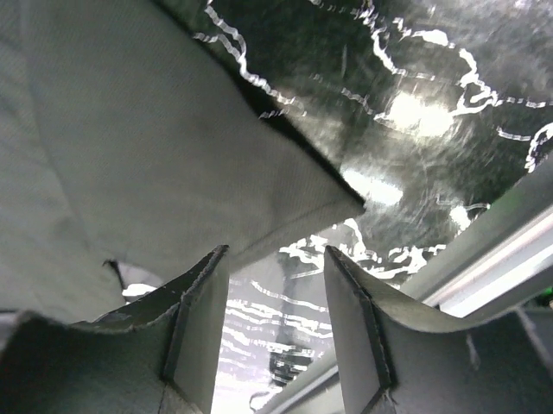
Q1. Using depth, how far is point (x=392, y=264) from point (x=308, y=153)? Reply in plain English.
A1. 9.2 cm or so.

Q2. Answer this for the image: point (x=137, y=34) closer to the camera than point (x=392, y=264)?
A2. yes

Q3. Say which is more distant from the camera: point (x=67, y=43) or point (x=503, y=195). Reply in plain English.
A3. Point (x=503, y=195), by depth.

